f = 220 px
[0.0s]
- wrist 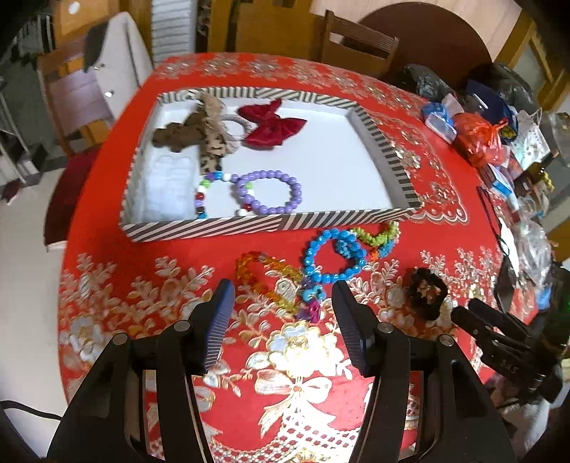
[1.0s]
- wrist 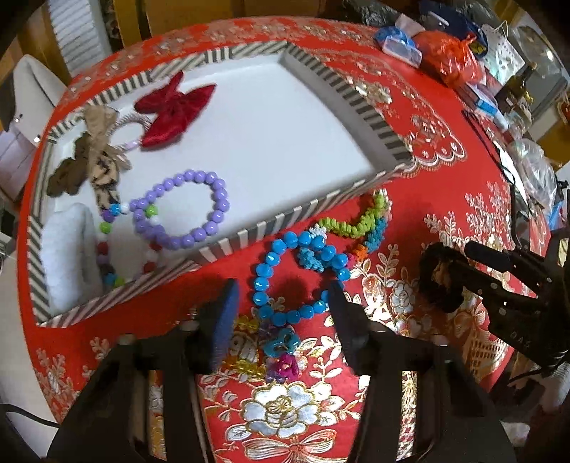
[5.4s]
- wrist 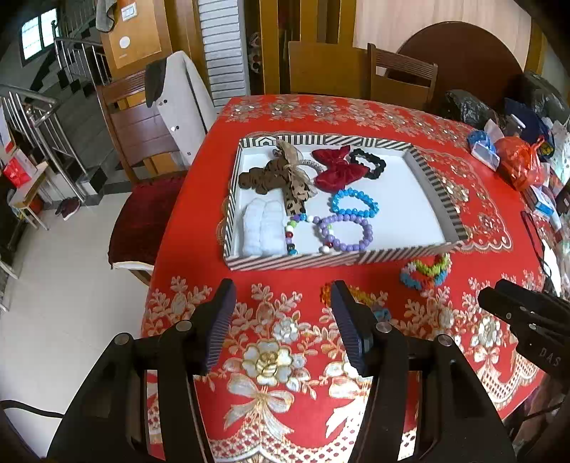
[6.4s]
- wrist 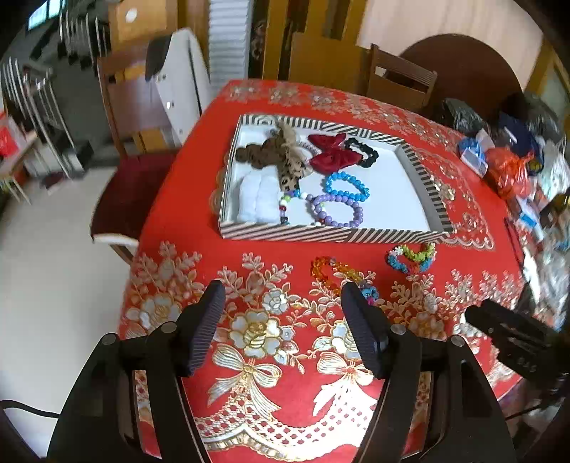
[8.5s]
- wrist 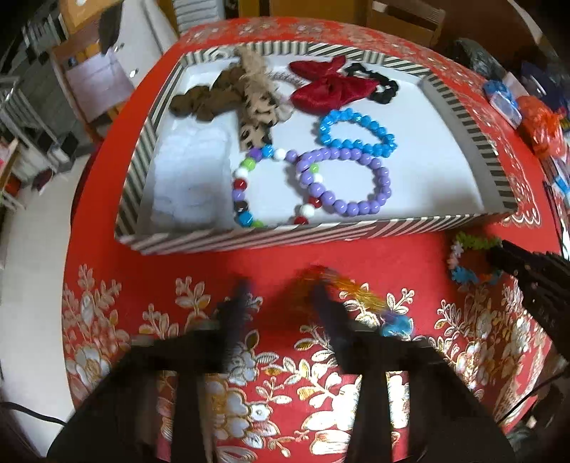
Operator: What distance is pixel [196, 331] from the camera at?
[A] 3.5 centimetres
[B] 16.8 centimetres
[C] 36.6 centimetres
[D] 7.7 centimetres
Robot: D
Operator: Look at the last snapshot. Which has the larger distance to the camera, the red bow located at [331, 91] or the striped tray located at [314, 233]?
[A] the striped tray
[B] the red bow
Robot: B
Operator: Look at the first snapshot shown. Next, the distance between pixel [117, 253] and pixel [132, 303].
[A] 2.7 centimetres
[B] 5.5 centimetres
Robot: B
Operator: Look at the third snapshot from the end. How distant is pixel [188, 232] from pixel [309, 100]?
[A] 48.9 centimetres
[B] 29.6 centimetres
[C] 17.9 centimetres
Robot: A
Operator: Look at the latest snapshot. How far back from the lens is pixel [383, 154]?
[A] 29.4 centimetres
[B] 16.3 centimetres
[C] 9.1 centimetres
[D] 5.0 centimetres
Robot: B
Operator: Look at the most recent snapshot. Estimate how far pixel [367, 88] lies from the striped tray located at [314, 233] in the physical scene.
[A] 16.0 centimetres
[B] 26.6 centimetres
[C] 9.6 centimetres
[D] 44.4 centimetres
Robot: A
